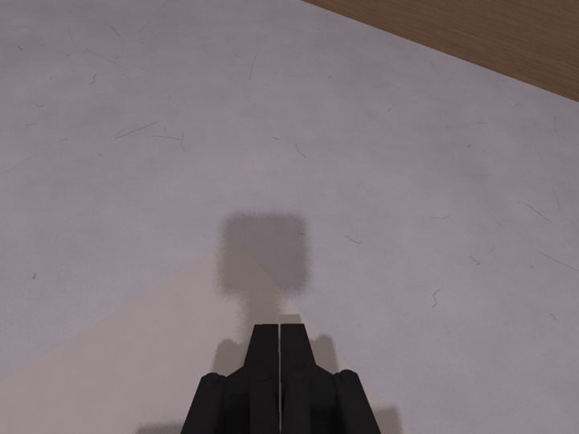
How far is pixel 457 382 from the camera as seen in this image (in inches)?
6.63

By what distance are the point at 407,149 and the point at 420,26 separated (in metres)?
2.395

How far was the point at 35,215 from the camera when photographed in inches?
7.55

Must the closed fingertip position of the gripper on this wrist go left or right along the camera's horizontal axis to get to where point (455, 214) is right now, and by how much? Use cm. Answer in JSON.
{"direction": "right", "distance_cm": 10.8}

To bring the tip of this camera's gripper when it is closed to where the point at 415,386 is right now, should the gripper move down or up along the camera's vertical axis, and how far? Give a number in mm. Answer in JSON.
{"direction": "down", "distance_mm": 25}

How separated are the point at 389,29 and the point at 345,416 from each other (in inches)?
96.39

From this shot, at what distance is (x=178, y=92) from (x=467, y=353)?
0.807 feet

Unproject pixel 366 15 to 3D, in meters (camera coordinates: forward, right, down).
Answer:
(2.245, 0.467, -1.225)

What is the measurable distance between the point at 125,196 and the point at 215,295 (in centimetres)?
8.0

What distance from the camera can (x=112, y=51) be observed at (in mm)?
289

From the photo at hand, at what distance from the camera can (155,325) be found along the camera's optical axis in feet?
0.541

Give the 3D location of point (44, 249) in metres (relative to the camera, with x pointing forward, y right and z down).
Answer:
(0.181, -0.120, 0.016)

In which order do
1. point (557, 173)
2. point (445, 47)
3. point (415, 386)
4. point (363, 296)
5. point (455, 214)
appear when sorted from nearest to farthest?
point (415, 386), point (363, 296), point (455, 214), point (557, 173), point (445, 47)

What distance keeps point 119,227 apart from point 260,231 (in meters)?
0.074

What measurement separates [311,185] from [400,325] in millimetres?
97

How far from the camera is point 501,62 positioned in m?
2.111

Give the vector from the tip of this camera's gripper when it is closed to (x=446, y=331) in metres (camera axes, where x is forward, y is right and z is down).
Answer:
(0.032, 0.082, 0.006)

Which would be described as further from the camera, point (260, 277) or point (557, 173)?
point (557, 173)

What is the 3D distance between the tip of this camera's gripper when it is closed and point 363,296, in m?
0.057

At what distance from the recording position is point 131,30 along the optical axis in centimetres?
31.0

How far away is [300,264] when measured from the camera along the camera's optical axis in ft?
0.641

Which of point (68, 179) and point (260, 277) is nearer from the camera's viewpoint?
point (260, 277)

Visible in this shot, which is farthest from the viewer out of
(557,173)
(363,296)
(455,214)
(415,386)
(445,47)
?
(445,47)

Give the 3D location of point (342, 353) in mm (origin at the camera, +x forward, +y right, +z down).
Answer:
(170, 25, 63)

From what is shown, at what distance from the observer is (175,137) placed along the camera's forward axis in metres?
0.241

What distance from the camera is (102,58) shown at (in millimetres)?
282
